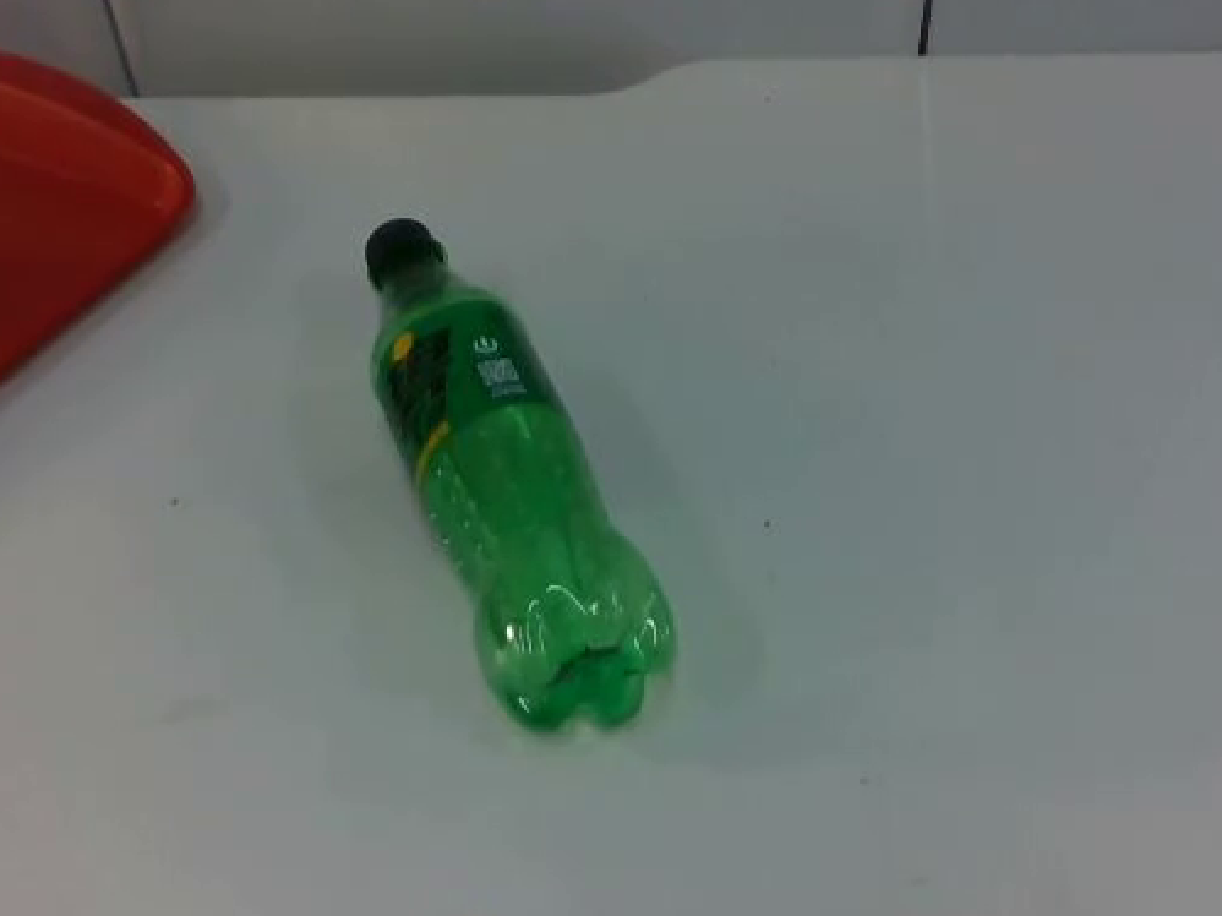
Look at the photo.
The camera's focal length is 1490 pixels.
| the bottle at (571,606) width, estimated | 5.5 cm |
| the bottle at (571,606) distance from viewpoint | 44.9 cm |
